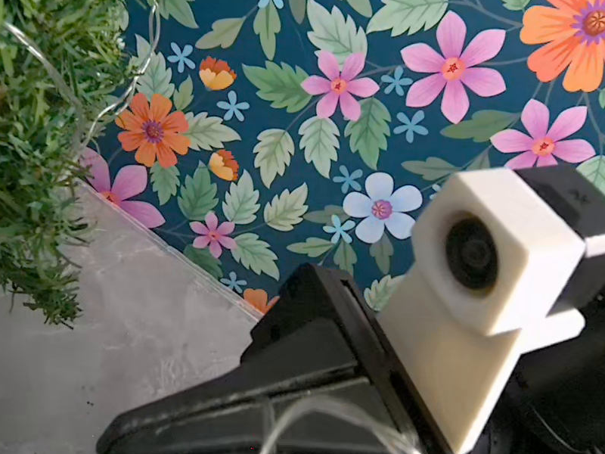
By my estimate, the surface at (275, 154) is 57.9cm from the camera.
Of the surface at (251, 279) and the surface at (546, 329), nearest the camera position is the surface at (546, 329).
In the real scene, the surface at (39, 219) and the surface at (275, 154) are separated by 41.4cm, point to point.
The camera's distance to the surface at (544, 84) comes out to 50.8cm.
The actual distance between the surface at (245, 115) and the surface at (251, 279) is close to 22.4cm.
